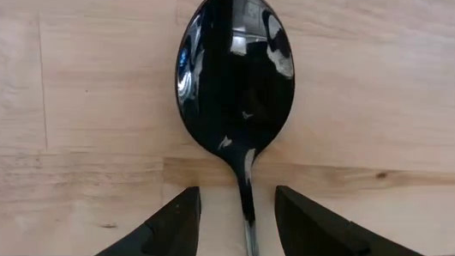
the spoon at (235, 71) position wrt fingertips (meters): 0.001 left, then 0.048 up, then 0.001 forward
